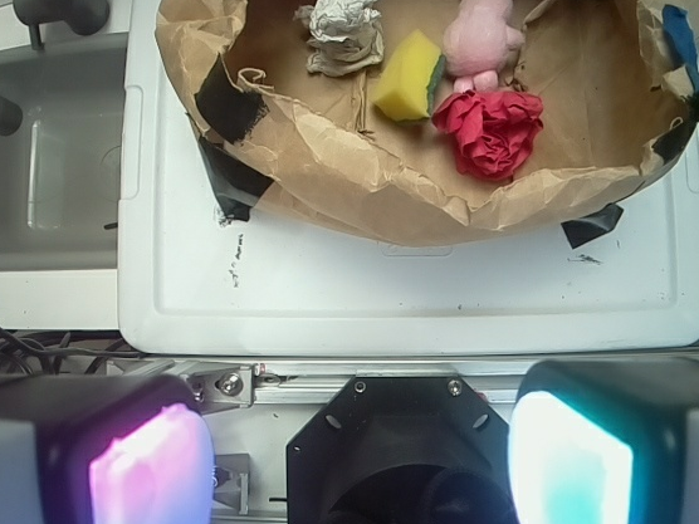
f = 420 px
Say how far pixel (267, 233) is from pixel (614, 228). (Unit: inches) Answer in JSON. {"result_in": 9.2}
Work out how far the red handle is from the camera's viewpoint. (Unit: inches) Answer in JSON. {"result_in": null}
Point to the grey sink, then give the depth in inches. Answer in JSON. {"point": [42, 160], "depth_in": 12.6}
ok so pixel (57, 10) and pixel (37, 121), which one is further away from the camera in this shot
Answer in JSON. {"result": "pixel (37, 121)"}
